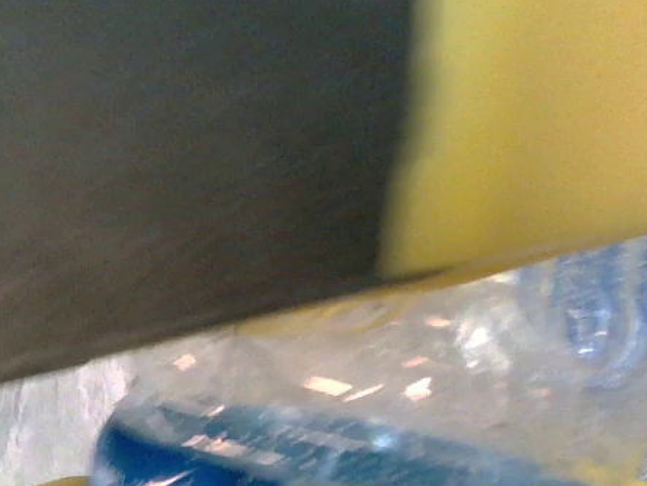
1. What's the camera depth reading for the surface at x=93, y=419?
39 centimeters.
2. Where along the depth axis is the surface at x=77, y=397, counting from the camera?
41 centimeters.
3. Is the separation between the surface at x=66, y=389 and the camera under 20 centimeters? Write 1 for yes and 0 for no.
0
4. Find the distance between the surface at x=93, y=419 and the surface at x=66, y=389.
5 centimeters.
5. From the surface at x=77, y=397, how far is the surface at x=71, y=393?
1 centimeter.
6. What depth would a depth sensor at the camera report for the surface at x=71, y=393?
42 centimeters.
